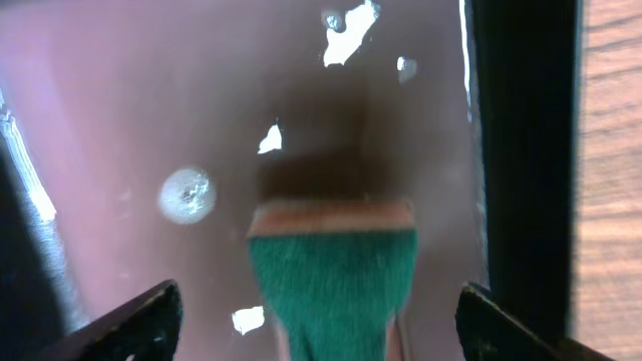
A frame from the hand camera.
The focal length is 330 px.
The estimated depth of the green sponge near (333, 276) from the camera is 10.1 cm.
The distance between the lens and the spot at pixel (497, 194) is 11.5 cm.
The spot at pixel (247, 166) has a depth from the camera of 12.2 cm.
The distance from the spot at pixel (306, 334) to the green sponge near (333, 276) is 2.5 cm.
